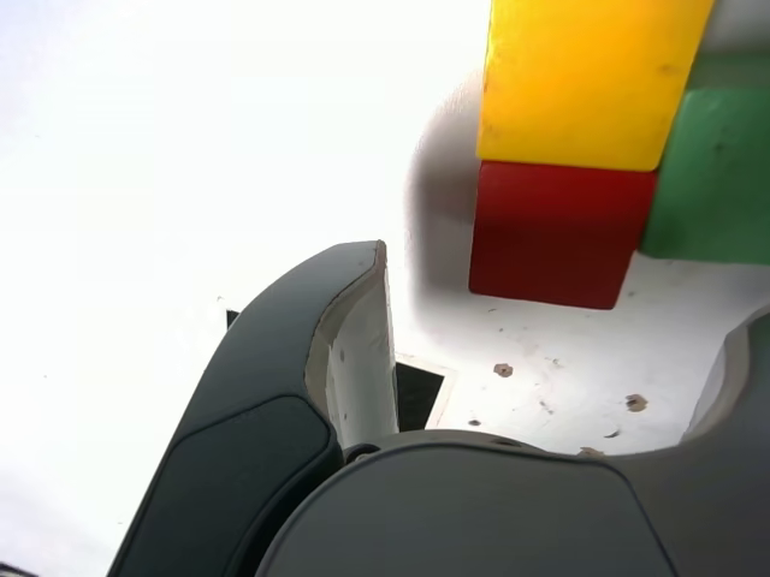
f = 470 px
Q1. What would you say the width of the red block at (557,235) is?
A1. For the red block at (557,235), the width is 4.0 centimeters.

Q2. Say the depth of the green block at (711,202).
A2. The estimated depth of the green block at (711,202) from the camera is 10.6 centimeters.

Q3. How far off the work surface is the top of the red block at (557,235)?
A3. The top of the red block at (557,235) is 4.1 centimeters above the work surface.

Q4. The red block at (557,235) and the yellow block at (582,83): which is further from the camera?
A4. From the camera's viewpoint, the farther of the red block at (557,235) and the yellow block at (582,83) is the red block.

